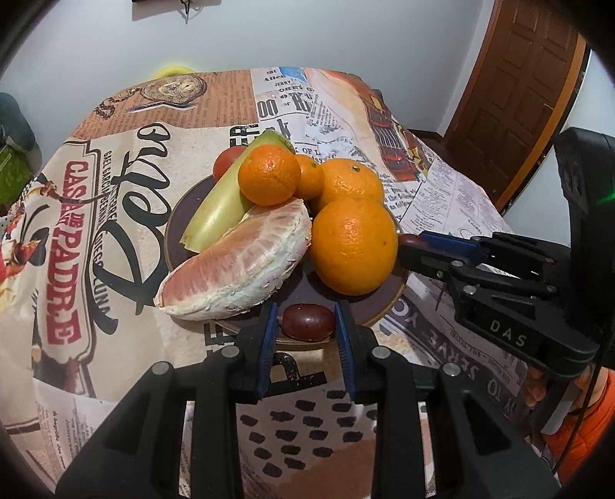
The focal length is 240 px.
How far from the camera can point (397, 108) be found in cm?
145.0

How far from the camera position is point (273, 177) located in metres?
0.125

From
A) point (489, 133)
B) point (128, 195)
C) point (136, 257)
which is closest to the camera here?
point (136, 257)

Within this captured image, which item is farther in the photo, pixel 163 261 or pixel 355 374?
pixel 163 261

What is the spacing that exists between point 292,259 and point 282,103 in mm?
321

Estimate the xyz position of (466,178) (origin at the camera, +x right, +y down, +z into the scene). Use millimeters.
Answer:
(262, -114, 317)

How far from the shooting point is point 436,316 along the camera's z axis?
0.559 ft

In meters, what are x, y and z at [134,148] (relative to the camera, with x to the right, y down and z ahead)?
(-0.223, -0.127, 0.223)

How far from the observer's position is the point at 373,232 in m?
0.133

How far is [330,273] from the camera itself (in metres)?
0.134

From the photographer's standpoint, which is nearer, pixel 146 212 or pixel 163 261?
pixel 163 261

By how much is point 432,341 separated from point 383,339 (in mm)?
45

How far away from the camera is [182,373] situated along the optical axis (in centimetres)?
6.6

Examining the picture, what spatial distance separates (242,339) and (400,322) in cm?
11.8

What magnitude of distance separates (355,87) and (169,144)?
374 mm

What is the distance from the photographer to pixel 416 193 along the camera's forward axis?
0.260 meters

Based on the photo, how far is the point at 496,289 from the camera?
89 mm
